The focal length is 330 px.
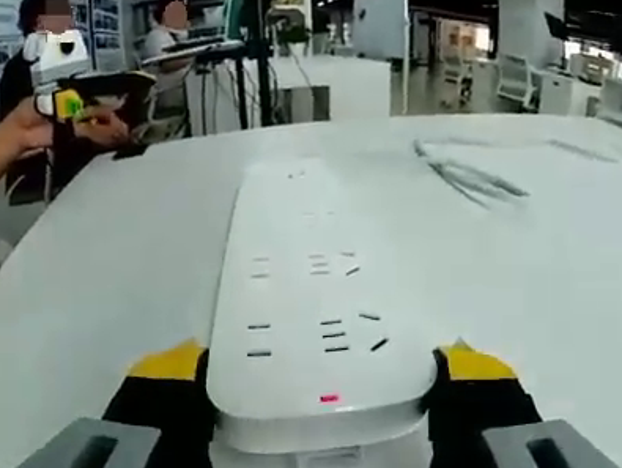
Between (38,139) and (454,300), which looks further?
(38,139)

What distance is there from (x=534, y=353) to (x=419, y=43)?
601.6 cm

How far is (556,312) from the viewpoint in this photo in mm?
149

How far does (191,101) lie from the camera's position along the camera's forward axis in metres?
1.590

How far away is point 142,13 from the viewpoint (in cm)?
385.7

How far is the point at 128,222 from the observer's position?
25.5 centimetres

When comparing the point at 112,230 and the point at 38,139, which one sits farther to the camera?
the point at 38,139

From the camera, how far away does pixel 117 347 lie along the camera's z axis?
145mm

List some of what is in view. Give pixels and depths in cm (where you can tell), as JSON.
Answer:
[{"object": "long white power strip", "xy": [315, 292], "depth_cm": 12.2}, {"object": "thin cable", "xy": [473, 182]}, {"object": "white table", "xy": [577, 276], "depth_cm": 17.0}]

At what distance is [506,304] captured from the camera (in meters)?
0.161

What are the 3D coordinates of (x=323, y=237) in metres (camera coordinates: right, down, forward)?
(0.006, 0.002, 0.156)

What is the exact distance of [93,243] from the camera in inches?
8.98

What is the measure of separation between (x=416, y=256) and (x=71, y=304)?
0.741ft

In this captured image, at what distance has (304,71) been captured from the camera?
1729mm

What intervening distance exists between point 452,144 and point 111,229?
40.8cm

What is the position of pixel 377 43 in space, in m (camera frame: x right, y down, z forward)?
(0.515, -1.486, 2.259)

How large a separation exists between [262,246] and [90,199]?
263 millimetres

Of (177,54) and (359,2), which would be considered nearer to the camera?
(177,54)
